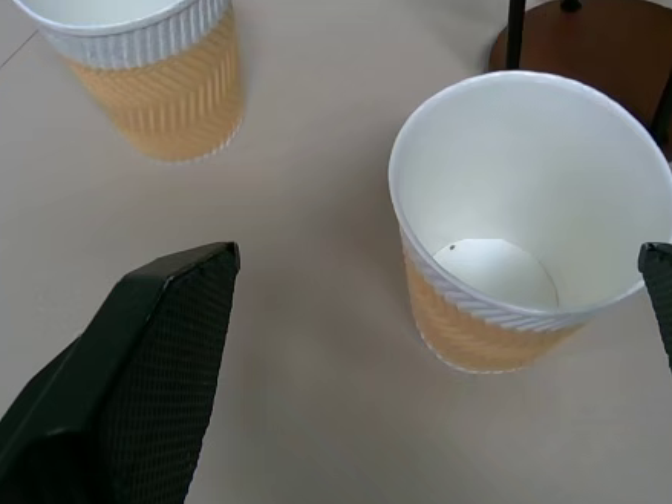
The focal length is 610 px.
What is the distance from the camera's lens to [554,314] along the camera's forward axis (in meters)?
0.132

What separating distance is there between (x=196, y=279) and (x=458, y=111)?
0.110 meters

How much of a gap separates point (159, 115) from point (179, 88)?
0.015 meters

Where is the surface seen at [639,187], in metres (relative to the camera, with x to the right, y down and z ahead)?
(0.083, -0.018, 0.160)

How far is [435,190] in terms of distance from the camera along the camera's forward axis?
0.636 ft

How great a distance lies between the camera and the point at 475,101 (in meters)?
0.169

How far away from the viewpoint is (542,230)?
0.682 ft

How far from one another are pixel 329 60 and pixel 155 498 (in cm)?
24.7

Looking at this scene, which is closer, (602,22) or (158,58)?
(158,58)

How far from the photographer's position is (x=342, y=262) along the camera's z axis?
0.791 ft

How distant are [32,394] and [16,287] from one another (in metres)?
0.204

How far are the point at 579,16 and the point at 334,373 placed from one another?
0.205m

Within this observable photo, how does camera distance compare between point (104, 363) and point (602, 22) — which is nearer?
point (104, 363)

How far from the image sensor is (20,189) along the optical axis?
10.51 inches

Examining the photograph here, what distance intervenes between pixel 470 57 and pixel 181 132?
139 mm

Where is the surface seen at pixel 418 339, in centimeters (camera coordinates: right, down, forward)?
(3.1, 3.2, 22.4)

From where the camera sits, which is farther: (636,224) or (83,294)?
(83,294)

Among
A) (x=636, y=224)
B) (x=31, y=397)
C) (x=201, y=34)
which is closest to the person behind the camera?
(x=31, y=397)

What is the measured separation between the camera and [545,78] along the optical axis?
164 millimetres

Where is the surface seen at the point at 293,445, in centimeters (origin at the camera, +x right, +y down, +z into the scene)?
(-1.4, 6.5, 21.0)

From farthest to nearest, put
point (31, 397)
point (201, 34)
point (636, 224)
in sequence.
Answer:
1. point (201, 34)
2. point (636, 224)
3. point (31, 397)

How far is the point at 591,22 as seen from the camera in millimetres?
275

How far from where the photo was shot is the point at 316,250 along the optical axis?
24.4cm
